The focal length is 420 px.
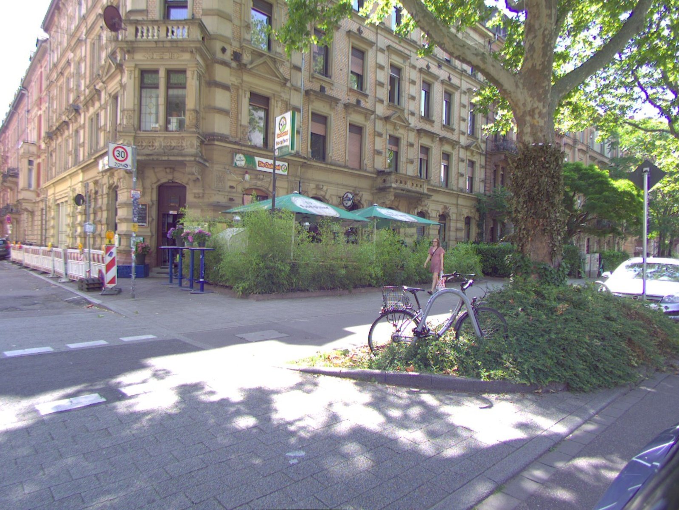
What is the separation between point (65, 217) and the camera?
25137 mm

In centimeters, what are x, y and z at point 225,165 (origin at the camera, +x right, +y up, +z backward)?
(-439, 333, -1594)

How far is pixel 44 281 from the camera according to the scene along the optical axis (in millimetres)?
14149

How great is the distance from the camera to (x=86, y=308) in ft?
29.8

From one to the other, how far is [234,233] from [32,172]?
30303 millimetres

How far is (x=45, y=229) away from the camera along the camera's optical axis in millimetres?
29131

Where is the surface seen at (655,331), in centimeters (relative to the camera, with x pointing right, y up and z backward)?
(458, -107, -653)

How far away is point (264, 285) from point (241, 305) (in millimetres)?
1594

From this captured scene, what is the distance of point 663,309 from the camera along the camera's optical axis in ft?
25.7

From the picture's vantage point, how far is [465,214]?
28886 millimetres

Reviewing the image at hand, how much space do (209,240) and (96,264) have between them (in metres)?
3.32

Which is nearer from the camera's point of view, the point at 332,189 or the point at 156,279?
the point at 156,279

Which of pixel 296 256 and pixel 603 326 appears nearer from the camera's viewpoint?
pixel 603 326

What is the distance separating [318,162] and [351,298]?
379 inches

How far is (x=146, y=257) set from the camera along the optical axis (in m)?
15.6

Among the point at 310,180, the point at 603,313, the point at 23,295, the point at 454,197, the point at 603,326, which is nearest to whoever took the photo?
the point at 603,326

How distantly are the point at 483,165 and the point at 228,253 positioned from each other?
78.3 ft

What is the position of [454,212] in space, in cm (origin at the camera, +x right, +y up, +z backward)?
(743, 263, -2801)

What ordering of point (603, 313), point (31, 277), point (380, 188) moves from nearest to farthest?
point (603, 313), point (31, 277), point (380, 188)

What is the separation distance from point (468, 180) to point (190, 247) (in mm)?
23453

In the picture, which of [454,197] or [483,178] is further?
[483,178]

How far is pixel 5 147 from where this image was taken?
49.8 m

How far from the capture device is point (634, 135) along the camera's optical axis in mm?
43955
